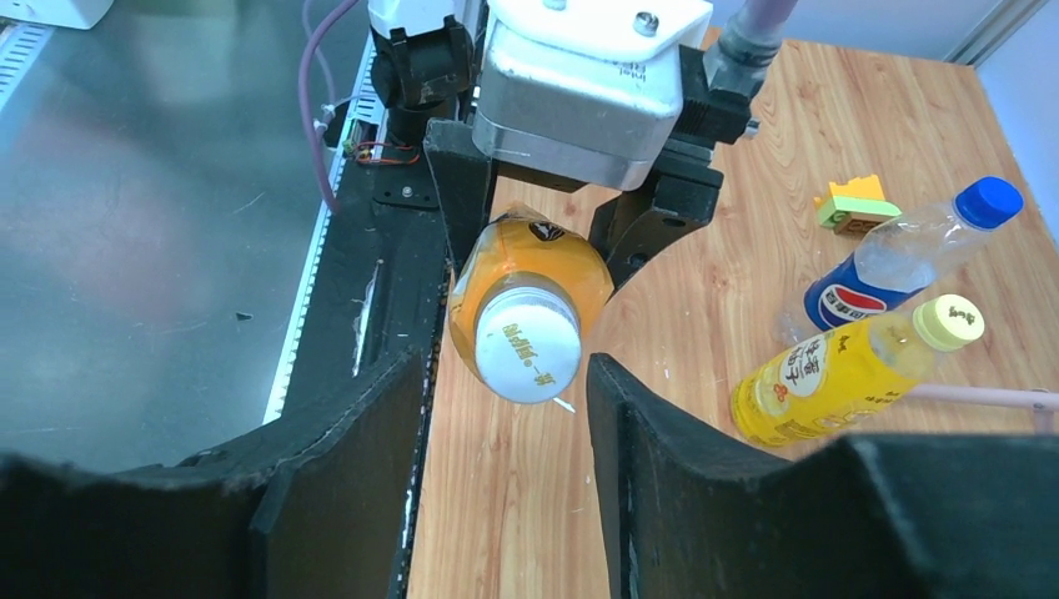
The breadth of the white cap at 527,337 is about 3 cm.
The estimated width of the yellow bottle at 832,381 is 6 cm.
The real-world distance between the blue cap at 990,200 and the yellow bottle at 832,381 is approximately 15 cm.
